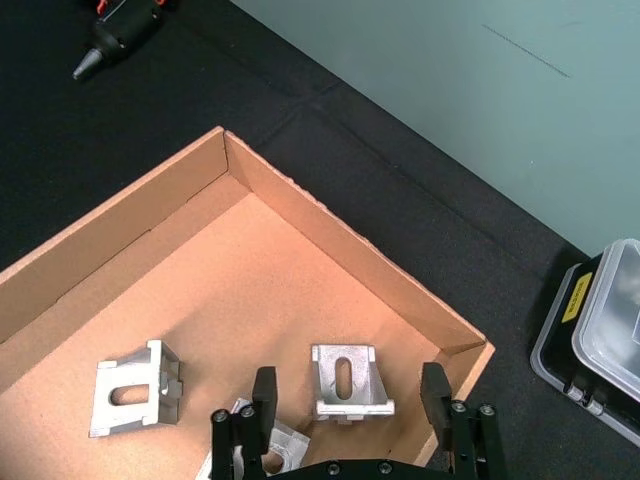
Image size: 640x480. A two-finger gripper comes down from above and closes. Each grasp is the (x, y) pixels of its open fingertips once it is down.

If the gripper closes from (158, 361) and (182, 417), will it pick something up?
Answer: No

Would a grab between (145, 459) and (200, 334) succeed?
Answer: Yes

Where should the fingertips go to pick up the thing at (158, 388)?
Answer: [[137, 393], [201, 384]]

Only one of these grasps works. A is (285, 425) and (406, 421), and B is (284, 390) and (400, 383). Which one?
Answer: B

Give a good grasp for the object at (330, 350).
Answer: [[290, 385], [393, 379]]

